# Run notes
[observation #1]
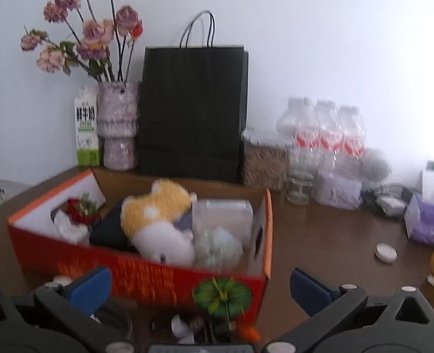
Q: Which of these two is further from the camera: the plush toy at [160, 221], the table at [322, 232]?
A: the table
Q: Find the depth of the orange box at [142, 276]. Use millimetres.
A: 255 millimetres
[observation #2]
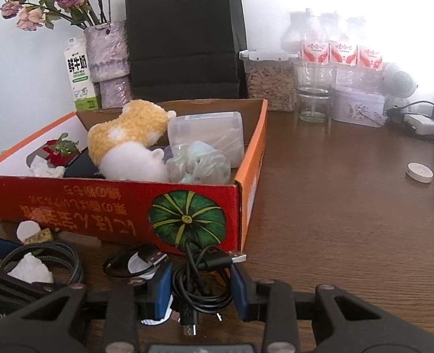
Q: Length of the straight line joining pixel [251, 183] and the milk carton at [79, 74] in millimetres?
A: 661 millimetres
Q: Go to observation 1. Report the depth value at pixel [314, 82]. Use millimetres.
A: 649 millimetres
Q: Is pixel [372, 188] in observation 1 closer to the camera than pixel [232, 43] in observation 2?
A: no
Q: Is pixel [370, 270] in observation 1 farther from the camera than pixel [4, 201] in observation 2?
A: yes
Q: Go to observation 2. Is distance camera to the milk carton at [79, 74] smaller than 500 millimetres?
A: no
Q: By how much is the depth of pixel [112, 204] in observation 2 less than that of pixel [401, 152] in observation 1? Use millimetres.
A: 434 millimetres
